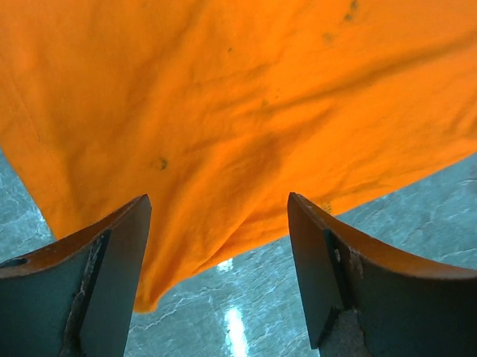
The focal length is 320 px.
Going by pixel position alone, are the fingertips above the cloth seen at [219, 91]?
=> No.
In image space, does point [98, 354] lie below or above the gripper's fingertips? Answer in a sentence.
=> Point [98, 354] appears below the gripper's fingertips in the picture.
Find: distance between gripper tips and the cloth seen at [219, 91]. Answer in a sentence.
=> The Euclidean distance from the gripper fingertips to the cloth is 8 cm.
